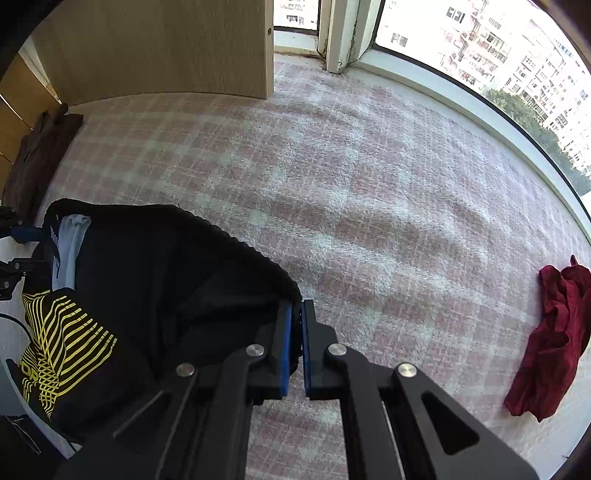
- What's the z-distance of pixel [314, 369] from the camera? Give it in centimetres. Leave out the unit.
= 6.7
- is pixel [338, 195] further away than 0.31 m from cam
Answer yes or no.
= No
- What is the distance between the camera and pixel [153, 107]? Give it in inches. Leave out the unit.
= 7.0
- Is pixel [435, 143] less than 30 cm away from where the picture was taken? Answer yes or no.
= Yes
